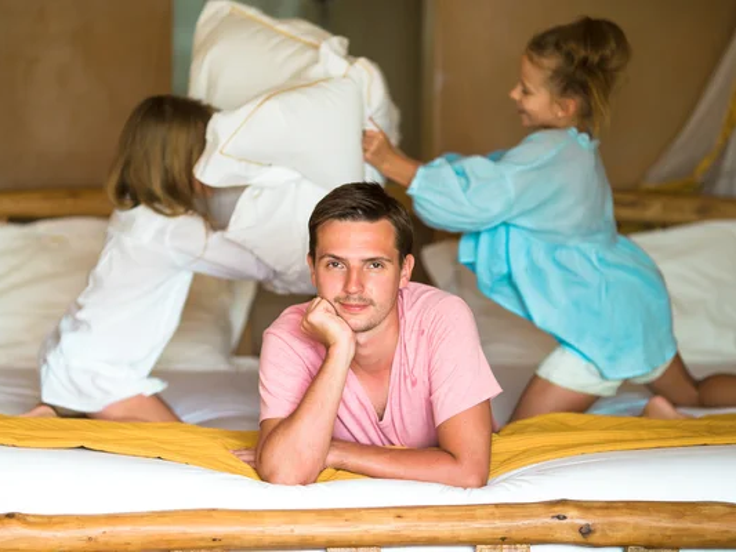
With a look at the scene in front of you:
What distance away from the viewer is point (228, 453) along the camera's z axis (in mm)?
1996

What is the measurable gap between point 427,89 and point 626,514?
8.34 feet

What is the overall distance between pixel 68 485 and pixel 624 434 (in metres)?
1.08

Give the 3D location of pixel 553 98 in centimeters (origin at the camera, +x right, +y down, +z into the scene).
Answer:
(46, -44, 260)

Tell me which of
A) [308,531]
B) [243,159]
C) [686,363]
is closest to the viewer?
[308,531]

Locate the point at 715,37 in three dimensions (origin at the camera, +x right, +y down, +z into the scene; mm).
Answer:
(1288, -882, 3911)

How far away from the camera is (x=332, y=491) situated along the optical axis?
5.87 ft

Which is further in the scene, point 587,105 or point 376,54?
point 376,54

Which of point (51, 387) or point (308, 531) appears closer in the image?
point (308, 531)

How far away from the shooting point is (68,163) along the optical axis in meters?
3.89

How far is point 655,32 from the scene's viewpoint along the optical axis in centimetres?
389

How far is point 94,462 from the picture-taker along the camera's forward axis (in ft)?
6.00

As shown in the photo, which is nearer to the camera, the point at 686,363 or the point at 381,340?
the point at 381,340

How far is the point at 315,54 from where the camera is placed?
2628 mm

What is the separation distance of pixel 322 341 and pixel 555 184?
87 centimetres

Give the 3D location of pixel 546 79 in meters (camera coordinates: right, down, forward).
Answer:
(0.44, -0.48, 2.58)

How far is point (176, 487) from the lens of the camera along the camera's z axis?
177cm

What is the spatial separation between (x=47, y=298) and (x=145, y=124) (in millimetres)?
1097

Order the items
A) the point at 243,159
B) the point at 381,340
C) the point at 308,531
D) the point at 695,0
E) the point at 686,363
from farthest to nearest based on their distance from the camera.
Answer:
1. the point at 695,0
2. the point at 686,363
3. the point at 243,159
4. the point at 381,340
5. the point at 308,531

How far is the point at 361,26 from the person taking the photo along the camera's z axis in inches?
173

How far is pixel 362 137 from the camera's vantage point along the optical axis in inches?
102

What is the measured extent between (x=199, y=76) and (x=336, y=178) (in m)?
0.50

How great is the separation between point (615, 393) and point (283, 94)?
4.02 ft
